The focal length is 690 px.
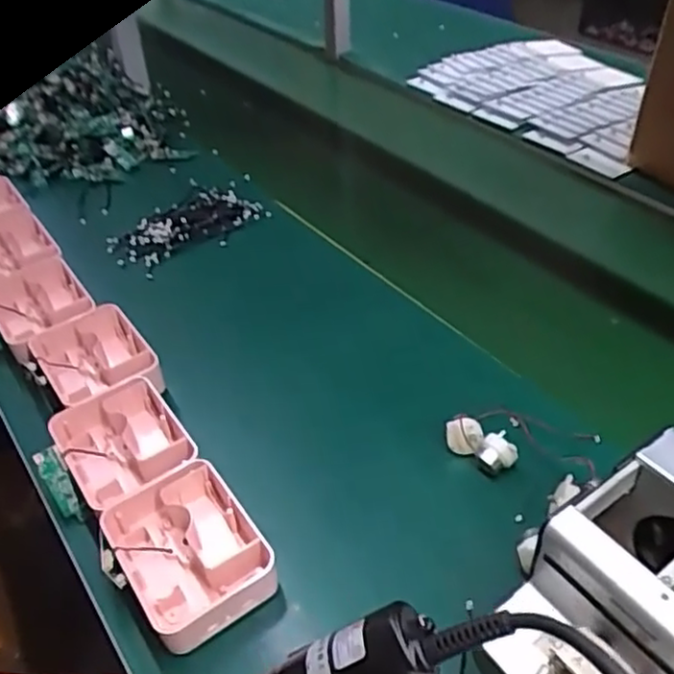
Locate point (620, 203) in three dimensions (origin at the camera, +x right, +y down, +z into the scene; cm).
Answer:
(41.1, -19.4, 99.5)

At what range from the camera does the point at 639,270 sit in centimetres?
96.1

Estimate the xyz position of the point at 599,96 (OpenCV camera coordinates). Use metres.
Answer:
(0.449, -0.412, 1.175)

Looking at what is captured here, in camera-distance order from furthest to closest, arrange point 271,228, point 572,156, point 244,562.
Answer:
point 572,156, point 271,228, point 244,562

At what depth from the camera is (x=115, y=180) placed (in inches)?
40.48

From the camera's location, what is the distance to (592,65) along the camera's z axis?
1336 millimetres

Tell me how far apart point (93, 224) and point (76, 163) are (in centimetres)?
15.2

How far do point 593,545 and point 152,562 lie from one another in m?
0.344

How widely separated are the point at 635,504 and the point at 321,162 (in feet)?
2.681

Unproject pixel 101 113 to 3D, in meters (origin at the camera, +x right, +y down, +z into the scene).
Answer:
(-0.365, -0.346, 1.063)

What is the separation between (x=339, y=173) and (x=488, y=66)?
17.16 inches

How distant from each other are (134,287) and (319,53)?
85.0cm

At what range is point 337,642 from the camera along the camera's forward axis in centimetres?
31.1

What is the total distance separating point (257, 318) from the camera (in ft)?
2.739

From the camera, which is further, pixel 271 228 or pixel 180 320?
pixel 271 228

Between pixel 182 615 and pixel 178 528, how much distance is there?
0.075m

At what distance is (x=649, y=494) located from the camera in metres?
0.454

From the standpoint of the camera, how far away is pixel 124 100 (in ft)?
3.733

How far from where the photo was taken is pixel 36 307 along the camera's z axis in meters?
0.785

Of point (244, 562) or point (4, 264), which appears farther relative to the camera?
point (4, 264)

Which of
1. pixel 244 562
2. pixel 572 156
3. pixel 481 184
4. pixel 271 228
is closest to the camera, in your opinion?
pixel 244 562

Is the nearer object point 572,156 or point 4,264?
point 4,264

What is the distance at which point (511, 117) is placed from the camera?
117.0 centimetres
